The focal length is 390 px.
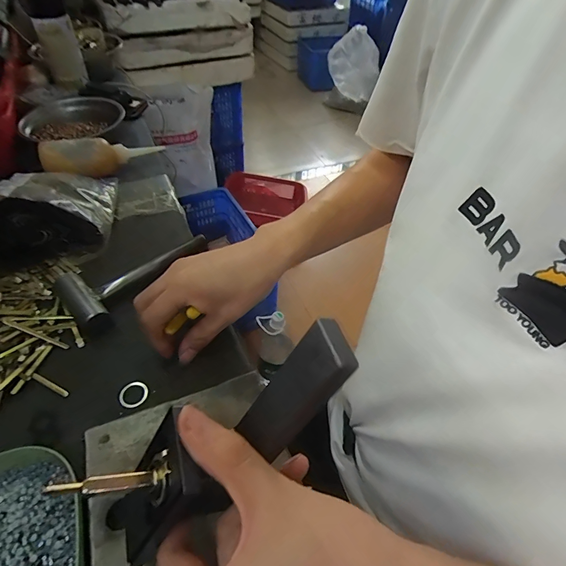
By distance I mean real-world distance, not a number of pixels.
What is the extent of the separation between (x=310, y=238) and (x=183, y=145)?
1.03 m

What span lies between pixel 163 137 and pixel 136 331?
933mm

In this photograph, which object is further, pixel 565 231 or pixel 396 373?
pixel 396 373

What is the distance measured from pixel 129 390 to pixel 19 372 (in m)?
0.10

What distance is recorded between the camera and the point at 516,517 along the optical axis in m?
0.23

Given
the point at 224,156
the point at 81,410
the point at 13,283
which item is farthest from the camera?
the point at 224,156

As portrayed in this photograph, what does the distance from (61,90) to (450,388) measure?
2.328 ft

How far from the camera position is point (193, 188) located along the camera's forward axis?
1.41 m

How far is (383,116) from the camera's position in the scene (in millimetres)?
384

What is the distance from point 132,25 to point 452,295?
142.2cm

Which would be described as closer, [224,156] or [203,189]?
[203,189]

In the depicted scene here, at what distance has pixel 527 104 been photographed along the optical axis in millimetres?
193

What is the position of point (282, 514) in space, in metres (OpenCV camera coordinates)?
(0.000, 0.111, 0.185)

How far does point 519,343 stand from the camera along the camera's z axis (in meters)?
0.21

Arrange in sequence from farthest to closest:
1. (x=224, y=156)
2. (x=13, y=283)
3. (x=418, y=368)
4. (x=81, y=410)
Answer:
(x=224, y=156) → (x=13, y=283) → (x=81, y=410) → (x=418, y=368)

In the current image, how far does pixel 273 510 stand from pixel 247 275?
0.690 feet

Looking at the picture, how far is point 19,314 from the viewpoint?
40.6 centimetres

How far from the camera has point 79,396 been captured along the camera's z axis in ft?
1.19

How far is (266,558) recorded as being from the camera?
0.566 feet

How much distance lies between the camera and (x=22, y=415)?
346 millimetres

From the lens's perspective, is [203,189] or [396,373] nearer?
[396,373]

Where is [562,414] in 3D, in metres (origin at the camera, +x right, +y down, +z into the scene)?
(0.143, 0.067, 0.197)

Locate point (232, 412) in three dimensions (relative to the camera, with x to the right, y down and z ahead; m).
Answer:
(-0.044, 0.112, 0.334)
